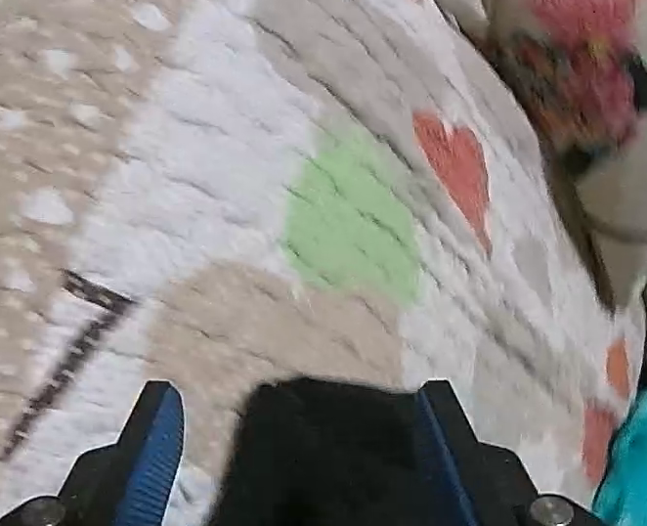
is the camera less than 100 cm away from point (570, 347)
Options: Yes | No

Yes

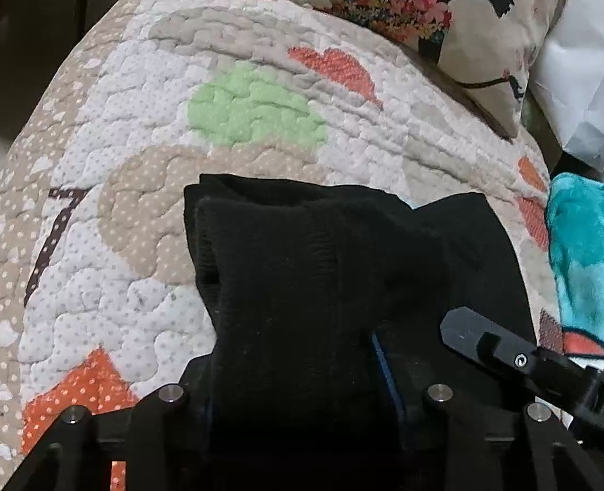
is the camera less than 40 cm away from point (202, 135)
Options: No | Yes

Yes

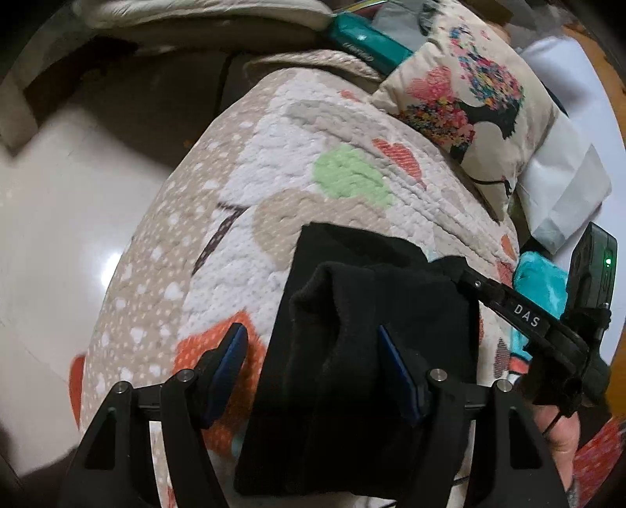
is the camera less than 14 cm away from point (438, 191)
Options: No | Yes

No

